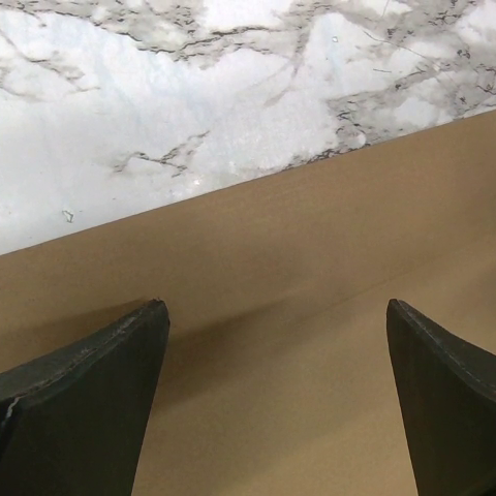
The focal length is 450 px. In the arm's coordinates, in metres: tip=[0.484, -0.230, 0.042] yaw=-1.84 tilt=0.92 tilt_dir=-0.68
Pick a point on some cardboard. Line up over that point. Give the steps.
Cardboard: at (275, 258)
Where the gripper would land: (249, 300)
Gap right in the image ≈ 0.010 m
Gap up in the image ≈ 0.015 m
Image right, in the arm's axes = (cos(yaw), sin(yaw)) = (cos(-1.84), sin(-1.84)) = (-0.266, -0.964)
Image up, in the arm's axes = (-sin(yaw), cos(yaw)) = (0.964, -0.266)
Move = gap right * image right + gap up * image up = 0.010 * (-0.266, -0.964) + 0.015 * (0.964, -0.266) = (0.012, -0.014) m
Goal = tip + move = (0.484, -0.230) + (0.012, -0.014) = (0.496, -0.244) m
Distance to move = sqrt(0.012^2 + (-0.014)^2) = 0.018 m
Lined up to begin with (within 0.02 m)? 0.018 < 0.02, so yes
